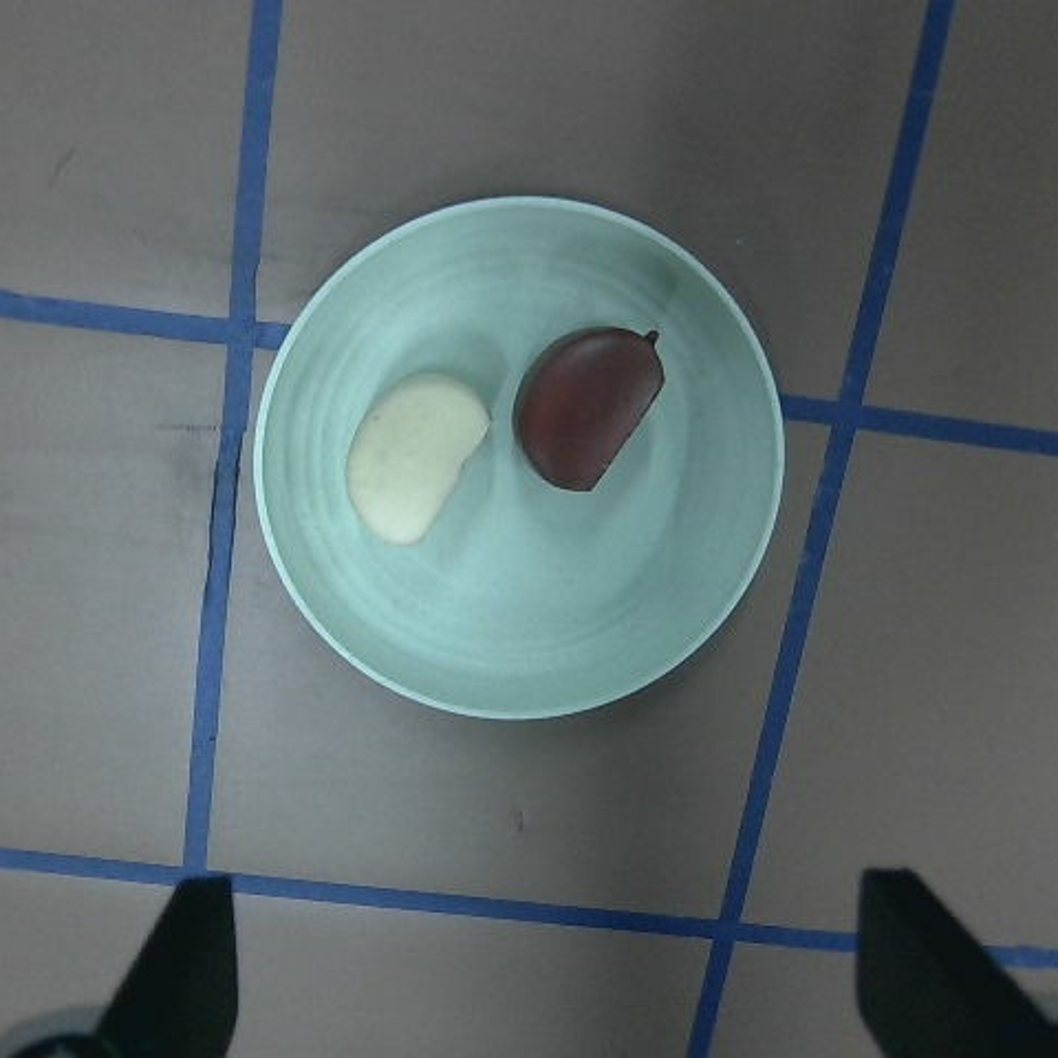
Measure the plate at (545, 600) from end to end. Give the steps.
Physical size ~ 19.8 cm
Edges: (256, 457), (783, 457)
Apparent size = 783 - 256 = 527 px
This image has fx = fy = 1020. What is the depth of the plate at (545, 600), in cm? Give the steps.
Distance = focal length * physical size / apparent size = 1020 * 19.8 / 527 = 38.3 cm
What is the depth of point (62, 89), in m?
0.369
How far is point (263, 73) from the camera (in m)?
0.370
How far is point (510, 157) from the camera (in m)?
0.380
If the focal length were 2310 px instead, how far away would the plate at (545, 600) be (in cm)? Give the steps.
Distance = focal length * physical size / apparent size = 2310 * 19.8 / 527 = 86.8 cm
